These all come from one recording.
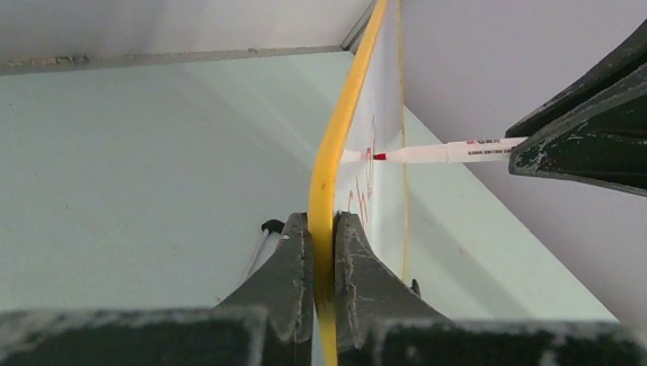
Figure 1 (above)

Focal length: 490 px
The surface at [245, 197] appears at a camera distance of 469 mm.
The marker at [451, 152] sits 230 mm from the camera.
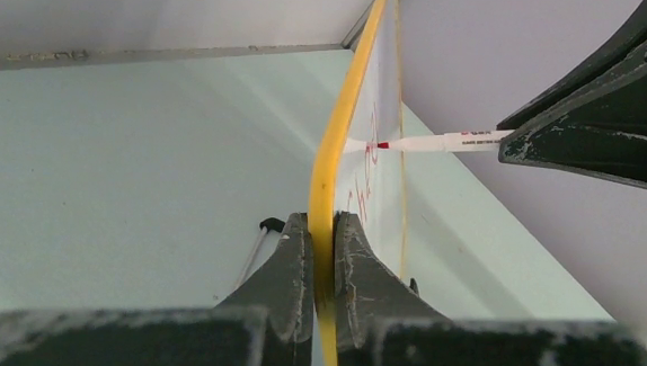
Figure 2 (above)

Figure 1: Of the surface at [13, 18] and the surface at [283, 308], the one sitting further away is the surface at [13, 18].
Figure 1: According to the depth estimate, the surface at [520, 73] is 787 mm from the camera.
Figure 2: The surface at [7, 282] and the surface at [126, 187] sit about 117 mm from each other.
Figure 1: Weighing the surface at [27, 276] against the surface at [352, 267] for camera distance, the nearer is the surface at [352, 267].
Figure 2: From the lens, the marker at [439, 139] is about 255 mm away.
